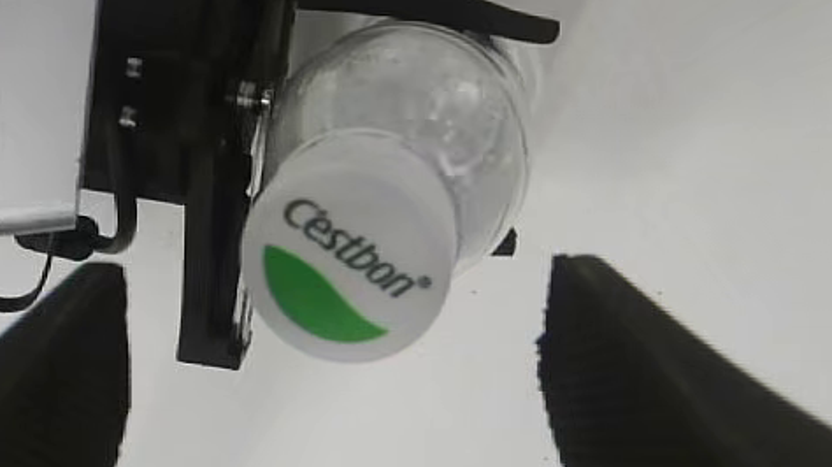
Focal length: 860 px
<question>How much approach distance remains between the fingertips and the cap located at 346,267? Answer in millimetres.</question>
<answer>The cap located at 346,267: 6 millimetres.</answer>
